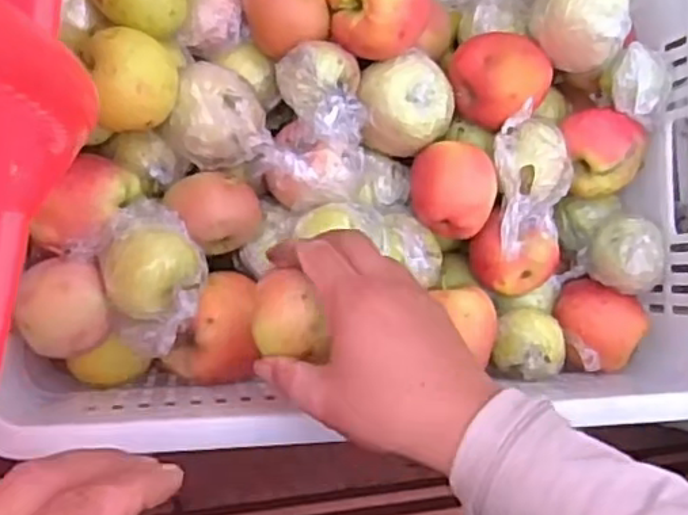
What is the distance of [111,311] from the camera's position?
527 mm

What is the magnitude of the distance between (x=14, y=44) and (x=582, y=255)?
518 millimetres

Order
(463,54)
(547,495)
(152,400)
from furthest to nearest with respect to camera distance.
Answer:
1. (463,54)
2. (152,400)
3. (547,495)

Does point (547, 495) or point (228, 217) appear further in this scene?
point (228, 217)

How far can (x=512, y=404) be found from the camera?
39.7 centimetres

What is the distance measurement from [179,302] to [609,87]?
371 millimetres

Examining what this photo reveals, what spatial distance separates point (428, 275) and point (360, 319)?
0.588 feet

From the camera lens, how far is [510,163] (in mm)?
586

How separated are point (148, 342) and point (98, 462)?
0.23m

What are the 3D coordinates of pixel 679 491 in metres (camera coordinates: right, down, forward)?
(0.159, 0.111, 0.371)

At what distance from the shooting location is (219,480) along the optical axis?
30.40 inches

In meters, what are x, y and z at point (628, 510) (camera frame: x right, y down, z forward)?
(0.129, 0.115, 0.355)

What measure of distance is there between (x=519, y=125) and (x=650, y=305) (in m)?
0.20

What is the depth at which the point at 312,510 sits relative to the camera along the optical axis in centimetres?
77.7

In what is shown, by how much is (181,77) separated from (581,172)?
0.32m

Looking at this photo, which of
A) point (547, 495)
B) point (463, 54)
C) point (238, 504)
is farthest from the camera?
point (238, 504)

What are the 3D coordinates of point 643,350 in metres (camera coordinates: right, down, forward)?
(0.247, 0.077, 0.639)

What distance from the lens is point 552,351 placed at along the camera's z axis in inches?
23.61

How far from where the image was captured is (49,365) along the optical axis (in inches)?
23.37

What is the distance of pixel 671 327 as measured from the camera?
24.66 inches

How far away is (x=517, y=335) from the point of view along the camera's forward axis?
0.60 meters

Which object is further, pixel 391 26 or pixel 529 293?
pixel 529 293

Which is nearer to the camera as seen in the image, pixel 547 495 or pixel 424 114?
pixel 547 495
